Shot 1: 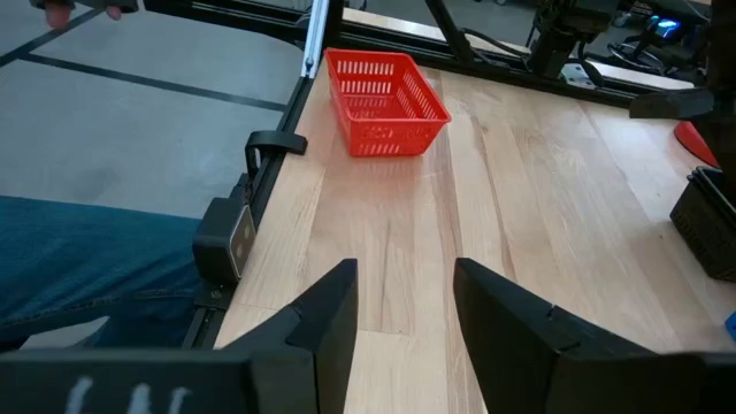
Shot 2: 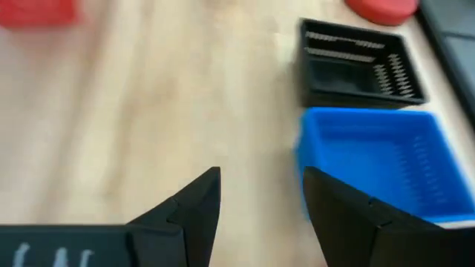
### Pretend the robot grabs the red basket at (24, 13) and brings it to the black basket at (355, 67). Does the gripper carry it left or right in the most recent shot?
Right

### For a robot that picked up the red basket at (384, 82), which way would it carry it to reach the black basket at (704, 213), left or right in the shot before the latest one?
Right

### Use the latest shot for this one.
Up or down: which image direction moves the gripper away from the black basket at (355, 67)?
Down

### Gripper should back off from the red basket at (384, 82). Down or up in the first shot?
Down

